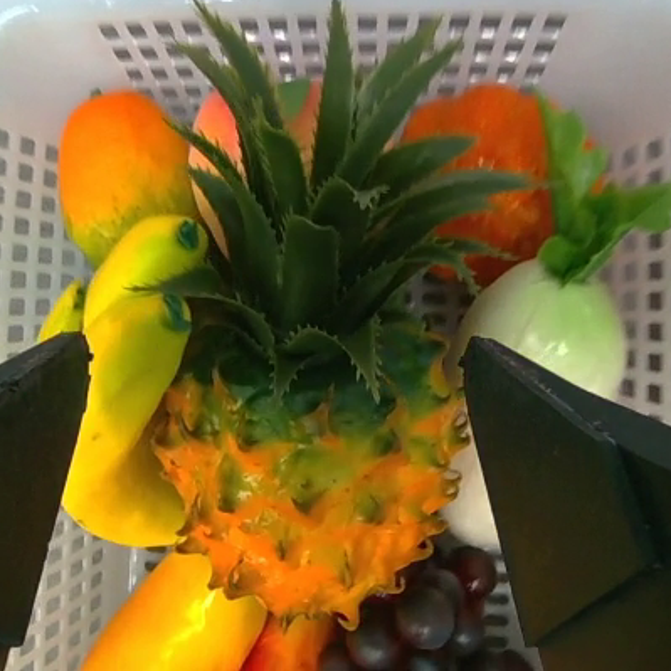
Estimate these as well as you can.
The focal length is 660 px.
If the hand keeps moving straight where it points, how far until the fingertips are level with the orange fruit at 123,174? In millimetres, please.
107

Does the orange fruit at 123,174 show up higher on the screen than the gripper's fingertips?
yes

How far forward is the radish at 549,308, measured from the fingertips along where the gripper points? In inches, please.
1.7

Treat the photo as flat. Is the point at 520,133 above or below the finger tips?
above

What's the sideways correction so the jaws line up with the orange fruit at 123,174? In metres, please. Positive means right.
-0.059

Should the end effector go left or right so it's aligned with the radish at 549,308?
right

